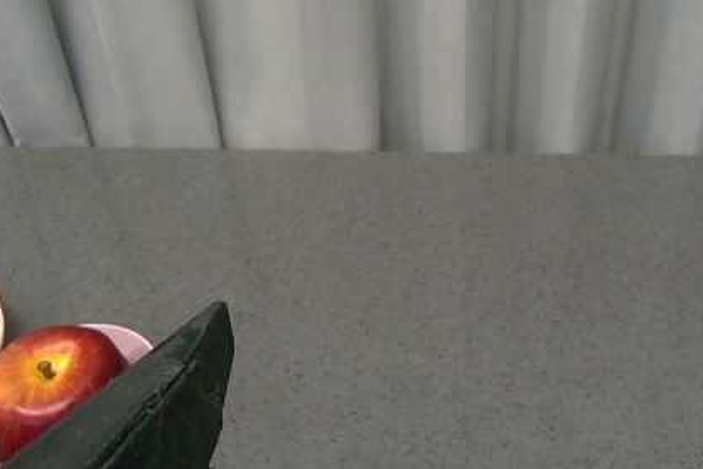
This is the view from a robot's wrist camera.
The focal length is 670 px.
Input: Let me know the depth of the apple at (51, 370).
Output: 351 mm from the camera.
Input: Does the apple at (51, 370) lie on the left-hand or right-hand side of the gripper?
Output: Going by the photo, left.
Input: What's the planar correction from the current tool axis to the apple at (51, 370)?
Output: Go 213 mm left and 198 mm down.
